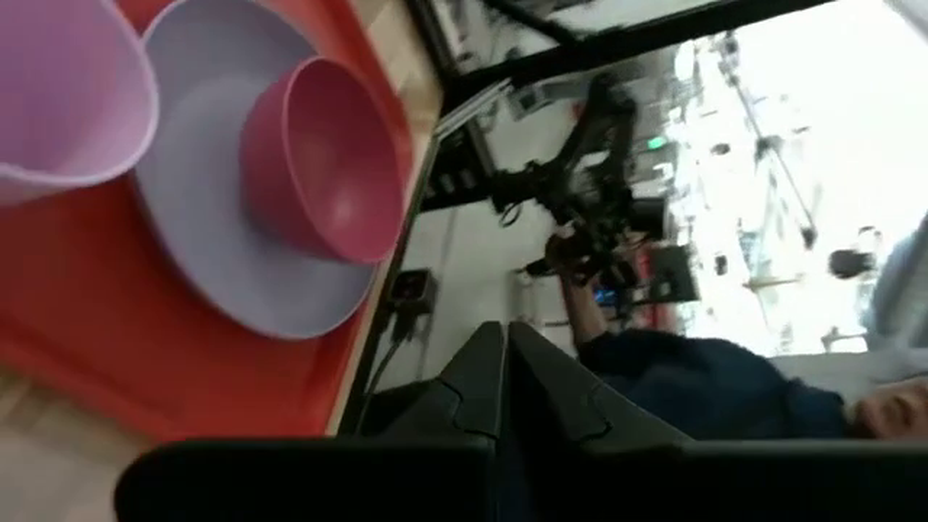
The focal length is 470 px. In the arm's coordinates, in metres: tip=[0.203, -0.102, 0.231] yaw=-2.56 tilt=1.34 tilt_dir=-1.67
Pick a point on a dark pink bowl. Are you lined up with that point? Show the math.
Dark pink bowl: pixel (321, 173)
Where the gripper would land if lowered vertically: left of the picture
Error right in the picture ≈ 0.147 m
Error up in the picture ≈ 0.228 m
Picture right, in the arm's axes = (cos(yaw), sin(yaw)) = (cos(-2.56), sin(-2.56)) = (-0.836, -0.549)
Picture up, in the arm's axes = (-sin(yaw), cos(yaw)) = (0.549, -0.836)
Move = error right × picture right + error up × picture up = 0.147 × (-0.836, -0.549) + 0.228 × (0.549, -0.836) = (0.002, -0.271) m
New position = tip + move = (0.203, -0.102) + (0.002, -0.271) = (0.205, -0.373) m
Length of the move = √(0.002² + (-0.271)²) = 0.271 m
Lined up (within 0.02 m)? 0.271 ≥ 0.02, so no
